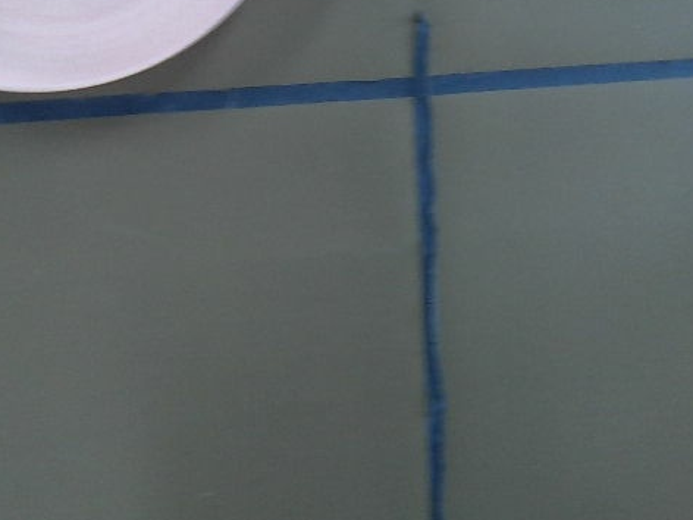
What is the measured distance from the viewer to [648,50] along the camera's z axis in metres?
0.362

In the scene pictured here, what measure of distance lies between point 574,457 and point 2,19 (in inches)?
14.03

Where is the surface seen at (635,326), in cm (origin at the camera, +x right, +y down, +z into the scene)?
(15.6, 3.6, 37.2)

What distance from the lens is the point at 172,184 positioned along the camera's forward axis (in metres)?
0.330

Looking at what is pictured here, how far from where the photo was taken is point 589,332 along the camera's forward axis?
1.209 ft

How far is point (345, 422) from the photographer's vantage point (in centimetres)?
35.2

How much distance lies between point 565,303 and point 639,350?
0.050m

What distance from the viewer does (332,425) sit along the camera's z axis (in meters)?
0.351

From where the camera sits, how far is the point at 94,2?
308mm

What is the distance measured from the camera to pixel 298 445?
34.9cm

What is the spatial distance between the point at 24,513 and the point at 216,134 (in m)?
0.205

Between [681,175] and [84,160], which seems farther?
[681,175]

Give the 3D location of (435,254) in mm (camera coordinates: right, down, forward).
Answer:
(46, -3, 352)

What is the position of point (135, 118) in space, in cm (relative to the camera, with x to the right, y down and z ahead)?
(-10.1, -6.8, 32.5)

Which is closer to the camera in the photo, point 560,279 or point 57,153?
point 57,153

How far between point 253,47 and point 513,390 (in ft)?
0.722

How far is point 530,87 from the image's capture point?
0.354 metres

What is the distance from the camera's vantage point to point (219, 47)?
32.6 cm

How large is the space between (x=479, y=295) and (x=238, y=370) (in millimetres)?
129

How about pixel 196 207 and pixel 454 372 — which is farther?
pixel 454 372

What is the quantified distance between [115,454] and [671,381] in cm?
29.5
